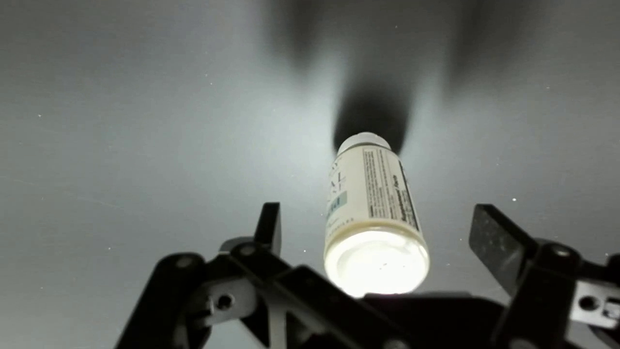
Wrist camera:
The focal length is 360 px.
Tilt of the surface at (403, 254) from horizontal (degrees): 1°
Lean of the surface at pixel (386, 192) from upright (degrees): 1°
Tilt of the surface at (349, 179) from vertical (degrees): 1°
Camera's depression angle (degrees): 58°
